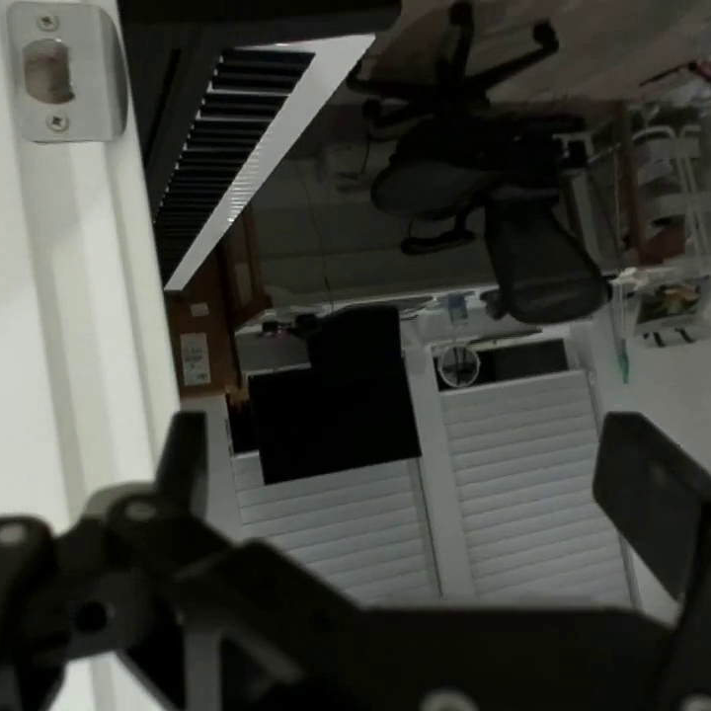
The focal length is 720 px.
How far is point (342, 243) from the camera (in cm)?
315.1
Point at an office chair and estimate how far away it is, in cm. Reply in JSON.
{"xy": [540, 267], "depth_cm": 246.5}
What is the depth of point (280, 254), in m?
3.053
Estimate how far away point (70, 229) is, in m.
0.273
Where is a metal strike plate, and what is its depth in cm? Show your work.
Position in the image: (93, 75)
Opposite edges: (12, 74), (124, 67)
Apparent size = sqrt((124 - 12)**2 + (74 - 67)**2) = 112 px
Physical size ~ 4.3 cm
Depth = focal length * physical size / apparent size = 720 * 4.3 / 112 = 27.6 cm
